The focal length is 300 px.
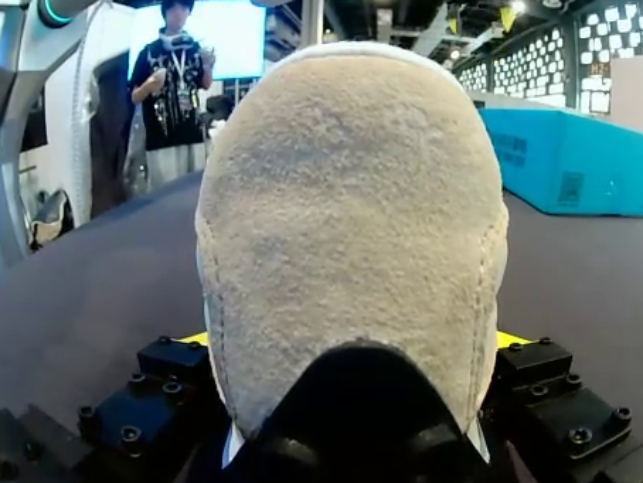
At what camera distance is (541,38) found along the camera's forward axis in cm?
409.2

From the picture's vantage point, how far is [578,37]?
3163mm

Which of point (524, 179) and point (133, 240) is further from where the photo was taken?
point (524, 179)

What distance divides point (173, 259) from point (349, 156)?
233 millimetres

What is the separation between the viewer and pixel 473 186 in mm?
55

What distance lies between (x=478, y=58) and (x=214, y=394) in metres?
7.81

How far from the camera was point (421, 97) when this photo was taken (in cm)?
5.3

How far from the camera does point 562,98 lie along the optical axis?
13.525 feet

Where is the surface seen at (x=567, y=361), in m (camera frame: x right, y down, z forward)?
(0.068, 0.037, 0.059)

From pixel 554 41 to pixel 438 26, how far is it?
8.989 feet

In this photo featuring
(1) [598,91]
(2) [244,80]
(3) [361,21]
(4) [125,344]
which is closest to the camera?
(4) [125,344]

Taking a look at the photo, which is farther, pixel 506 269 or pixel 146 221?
pixel 146 221

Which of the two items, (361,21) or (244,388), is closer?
(244,388)

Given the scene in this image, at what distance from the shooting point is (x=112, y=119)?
77.68 inches

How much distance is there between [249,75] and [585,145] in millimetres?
2094

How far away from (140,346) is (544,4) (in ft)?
22.58

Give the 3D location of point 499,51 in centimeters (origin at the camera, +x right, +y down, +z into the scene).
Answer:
(409.0, -444.5, 503.2)

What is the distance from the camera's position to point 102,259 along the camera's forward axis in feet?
0.77

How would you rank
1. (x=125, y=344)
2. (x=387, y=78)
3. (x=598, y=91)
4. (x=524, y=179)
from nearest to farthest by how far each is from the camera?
(x=387, y=78) < (x=125, y=344) < (x=524, y=179) < (x=598, y=91)

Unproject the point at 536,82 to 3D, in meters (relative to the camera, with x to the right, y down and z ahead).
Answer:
(4.706, -3.487, 4.651)

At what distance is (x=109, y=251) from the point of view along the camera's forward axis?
0.25 meters

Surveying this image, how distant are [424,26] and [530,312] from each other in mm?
7373

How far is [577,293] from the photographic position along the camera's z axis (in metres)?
0.16
